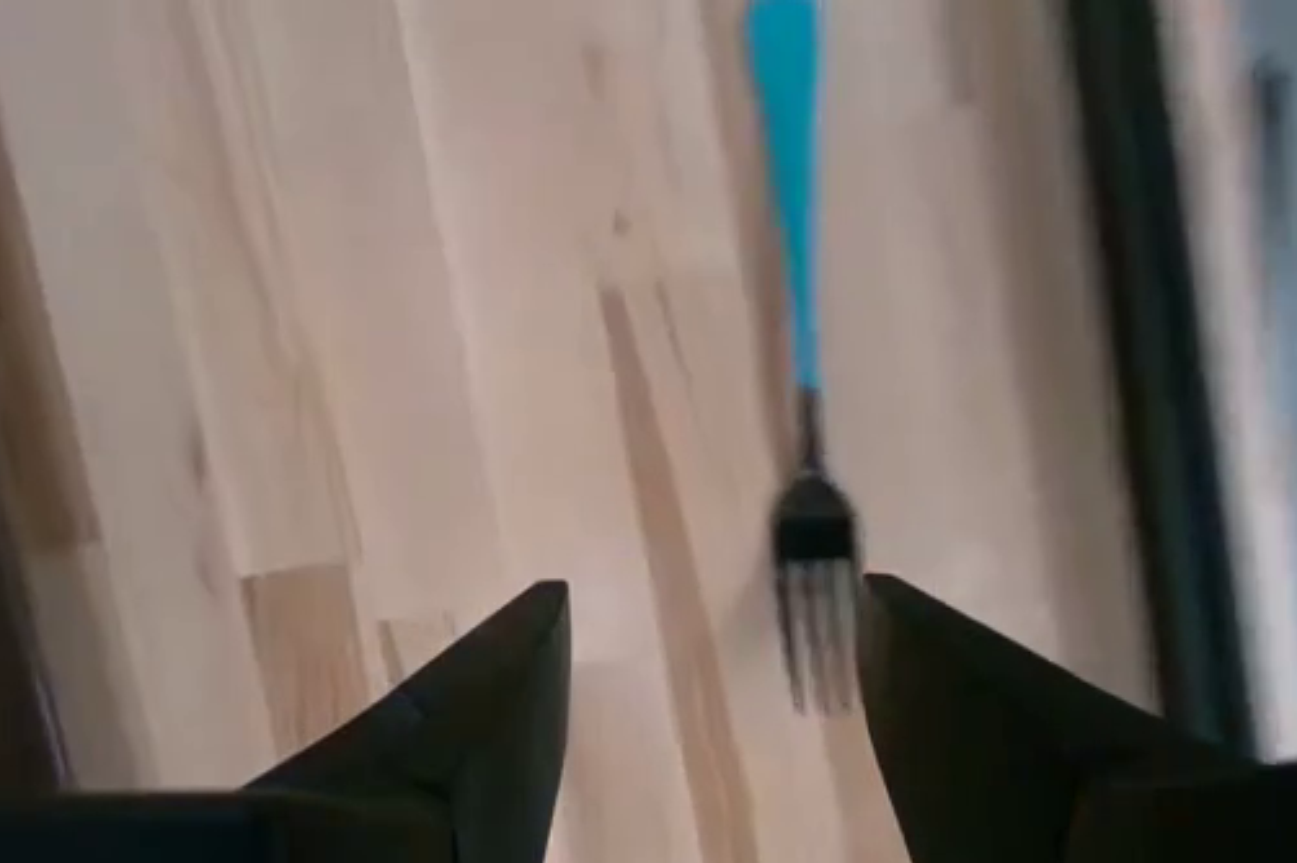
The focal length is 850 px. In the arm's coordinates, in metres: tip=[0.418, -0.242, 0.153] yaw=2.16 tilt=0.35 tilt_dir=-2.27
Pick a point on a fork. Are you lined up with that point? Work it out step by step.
Fork: at (812, 520)
Going straight down, the gripper lands at: (717, 520)
Error right in the picture ≈ 0.028 m
Error up in the picture ≈ 0.001 m
Picture right, in the arm's axes = (cos(yaw), sin(yaw)) = (cos(2.16), sin(2.16)) = (-0.556, 0.831)
Picture up, in the arm's axes = (-sin(yaw), cos(yaw)) = (-0.831, -0.556)
Move = error right × picture right + error up × picture up = 0.028 × (-0.556, 0.831) + 0.001 × (-0.831, -0.556) = (-0.016, 0.023) m
Target = tip + move = (0.418, -0.242) + (-0.016, 0.023) = (0.402, -0.219) m
Length of the move = √((-0.016)² + 0.023²) = 0.028 m
Lined up (within 0.02 m)? 0.028 ≥ 0.02, so no
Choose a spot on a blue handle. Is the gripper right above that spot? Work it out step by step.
Blue handle: at (778, 40)
Going straight down, the gripper lands at: (717, 520)
Error right in the picture ≈ 0.018 m
Error up in the picture ≈ 0.138 m
Picture right, in the arm's axes = (cos(yaw), sin(yaw)) = (cos(2.16), sin(2.16)) = (-0.556, 0.831)
Picture up, in the arm's axes = (-sin(yaw), cos(yaw)) = (-0.831, -0.556)
Move = error right × picture right + error up × picture up = 0.018 × (-0.556, 0.831) + 0.138 × (-0.831, -0.556) = (-0.125, -0.062) m
Target = tip + move = (0.418, -0.242) + (-0.125, -0.062) = (0.293, -0.304) m
Length of the move = √((-0.125)² + (-0.062)²) = 0.140 m
Lined up (within 0.02 m)? 0.140 ≥ 0.02, so no
